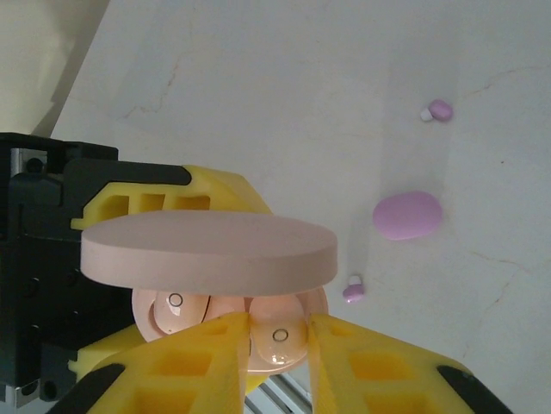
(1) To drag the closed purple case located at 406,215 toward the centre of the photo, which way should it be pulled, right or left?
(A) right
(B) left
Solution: (B)
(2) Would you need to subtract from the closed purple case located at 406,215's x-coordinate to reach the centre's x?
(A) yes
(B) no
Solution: (A)
